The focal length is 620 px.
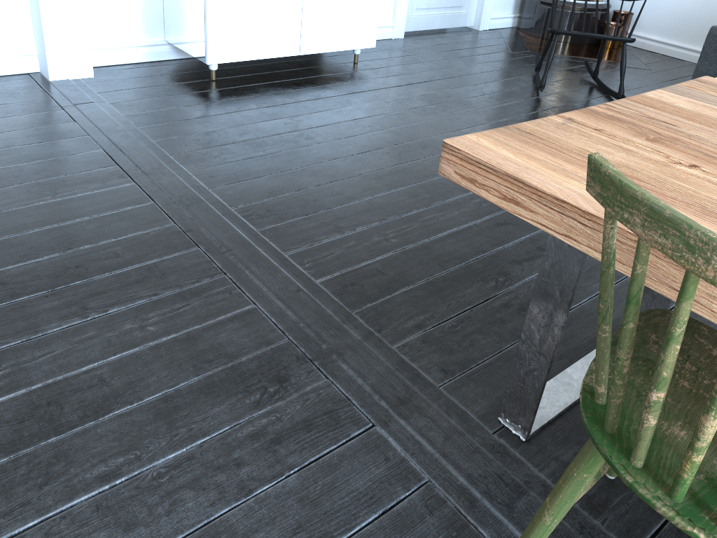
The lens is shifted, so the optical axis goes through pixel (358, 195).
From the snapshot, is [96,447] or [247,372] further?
[247,372]

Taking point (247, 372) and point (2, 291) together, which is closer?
point (247, 372)

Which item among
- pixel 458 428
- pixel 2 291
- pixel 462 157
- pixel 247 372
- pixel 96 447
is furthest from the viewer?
pixel 2 291

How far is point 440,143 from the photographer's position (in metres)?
2.96

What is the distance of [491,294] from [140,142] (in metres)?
1.62

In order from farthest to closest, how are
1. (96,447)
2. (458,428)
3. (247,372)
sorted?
1. (247,372)
2. (458,428)
3. (96,447)

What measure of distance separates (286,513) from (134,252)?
1011 mm

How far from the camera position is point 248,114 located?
3.06 metres

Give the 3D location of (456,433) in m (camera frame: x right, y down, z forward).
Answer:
(0.22, 0.54, 1.39)

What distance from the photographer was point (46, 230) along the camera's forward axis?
1965 millimetres

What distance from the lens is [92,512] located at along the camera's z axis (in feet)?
3.76

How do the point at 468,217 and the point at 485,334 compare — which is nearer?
the point at 485,334

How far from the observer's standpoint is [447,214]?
7.65ft

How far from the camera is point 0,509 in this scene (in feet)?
3.70

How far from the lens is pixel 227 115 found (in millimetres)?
3017

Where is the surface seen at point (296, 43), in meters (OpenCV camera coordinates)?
(-0.37, -0.90, 3.64)

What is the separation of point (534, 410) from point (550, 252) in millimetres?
380

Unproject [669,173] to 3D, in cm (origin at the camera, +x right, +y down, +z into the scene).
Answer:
(51, -4, 101)

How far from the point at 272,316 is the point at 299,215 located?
580 millimetres

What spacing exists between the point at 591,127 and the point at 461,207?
1227 mm

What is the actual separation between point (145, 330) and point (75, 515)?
52cm

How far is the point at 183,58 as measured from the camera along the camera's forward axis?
12.5 feet

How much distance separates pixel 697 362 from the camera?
101cm
